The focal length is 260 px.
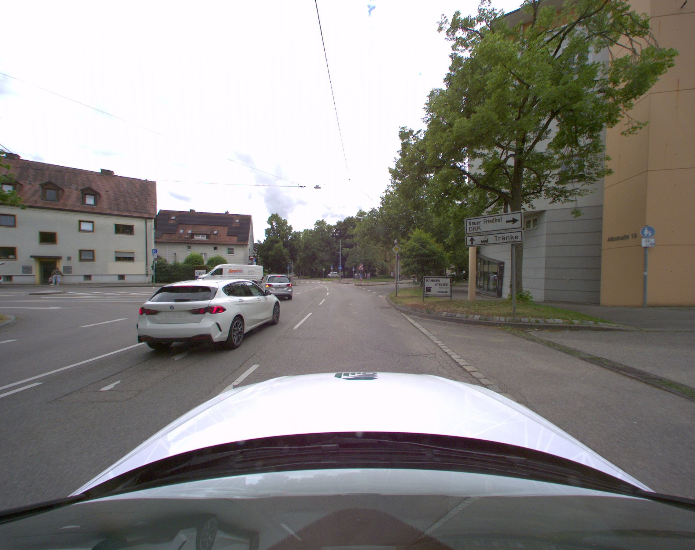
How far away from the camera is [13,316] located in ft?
28.8

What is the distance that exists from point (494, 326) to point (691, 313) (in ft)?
20.1

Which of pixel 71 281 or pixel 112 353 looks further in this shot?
pixel 71 281

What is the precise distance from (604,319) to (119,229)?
44.8m

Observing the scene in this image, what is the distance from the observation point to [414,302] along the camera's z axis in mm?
11639

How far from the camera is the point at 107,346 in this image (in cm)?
580

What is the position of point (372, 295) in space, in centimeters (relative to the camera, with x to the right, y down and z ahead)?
(147, 158, 1871)

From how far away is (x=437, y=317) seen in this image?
8386 millimetres

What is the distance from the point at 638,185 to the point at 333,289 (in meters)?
21.5

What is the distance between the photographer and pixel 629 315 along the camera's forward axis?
25.3 feet

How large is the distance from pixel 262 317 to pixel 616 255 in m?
14.1

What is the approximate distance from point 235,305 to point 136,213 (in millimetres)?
30566

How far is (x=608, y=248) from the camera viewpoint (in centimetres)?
1133

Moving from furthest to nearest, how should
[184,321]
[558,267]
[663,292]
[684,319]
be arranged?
[558,267] → [663,292] → [684,319] → [184,321]

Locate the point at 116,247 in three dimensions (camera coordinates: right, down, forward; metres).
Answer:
(-23.93, -2.57, 26.43)

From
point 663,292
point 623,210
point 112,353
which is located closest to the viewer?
point 112,353

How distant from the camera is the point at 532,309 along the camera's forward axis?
7.67 m

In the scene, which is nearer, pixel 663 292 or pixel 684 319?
pixel 684 319

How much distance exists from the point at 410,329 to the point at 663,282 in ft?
33.1

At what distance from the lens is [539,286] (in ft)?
47.6

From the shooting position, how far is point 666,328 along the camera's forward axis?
19.5 ft

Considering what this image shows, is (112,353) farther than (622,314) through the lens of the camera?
No

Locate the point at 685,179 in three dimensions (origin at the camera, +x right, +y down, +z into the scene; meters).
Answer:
(11.82, -3.28, 9.23)
